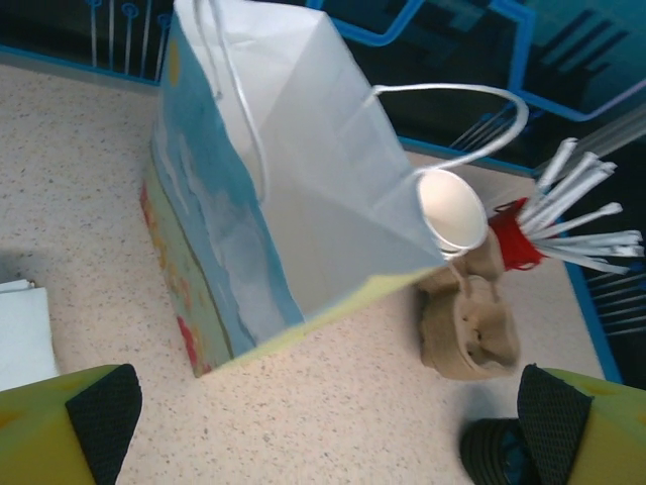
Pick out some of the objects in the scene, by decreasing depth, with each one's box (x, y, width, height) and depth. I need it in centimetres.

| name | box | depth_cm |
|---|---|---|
| white wrapped straw | [521, 163, 95, 71] | 59.8 |
| white wrapped straw | [529, 202, 94, 38] | 56.8 |
| white wrapped straw | [518, 153, 81, 71] | 56.8 |
| white wrapped straw | [537, 239, 107, 19] | 54.9 |
| white wrapped straw | [519, 138, 58, 82] | 54.8 |
| white wrapped straw | [537, 230, 105, 17] | 53.9 |
| white wrapped straw | [536, 245, 93, 30] | 51.6 |
| white paper cup | [418, 169, 70, 90] | 42.7 |
| paper gift bag | [142, 0, 302, 376] | 40.7 |
| white napkin | [0, 280, 59, 111] | 30.1 |

